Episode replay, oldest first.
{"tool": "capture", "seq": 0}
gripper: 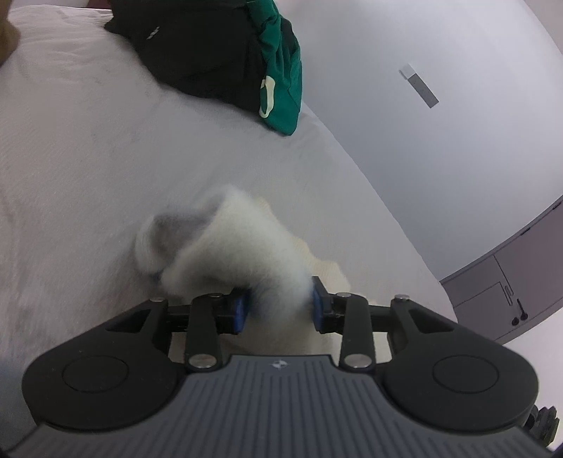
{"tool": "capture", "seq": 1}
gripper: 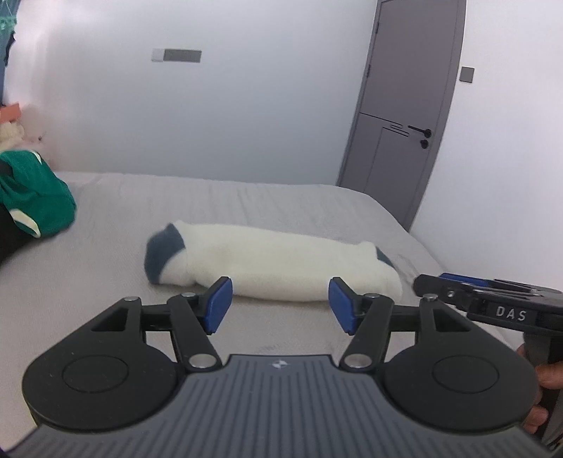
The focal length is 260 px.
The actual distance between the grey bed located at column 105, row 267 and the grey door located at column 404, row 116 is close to 156 cm.
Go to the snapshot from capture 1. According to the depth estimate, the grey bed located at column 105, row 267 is 46 cm from the camera.
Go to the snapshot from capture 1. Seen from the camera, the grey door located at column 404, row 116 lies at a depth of 133 cm.
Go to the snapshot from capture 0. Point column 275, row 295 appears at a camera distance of 11 cm.
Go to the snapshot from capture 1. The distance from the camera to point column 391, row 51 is 137 cm.
